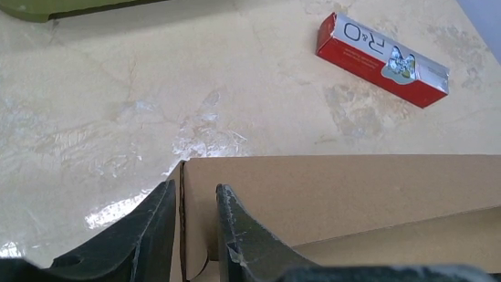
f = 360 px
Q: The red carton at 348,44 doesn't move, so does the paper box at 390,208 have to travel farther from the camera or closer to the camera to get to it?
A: farther
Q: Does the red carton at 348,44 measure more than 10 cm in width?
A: no
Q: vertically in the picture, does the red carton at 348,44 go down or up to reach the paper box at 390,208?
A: down
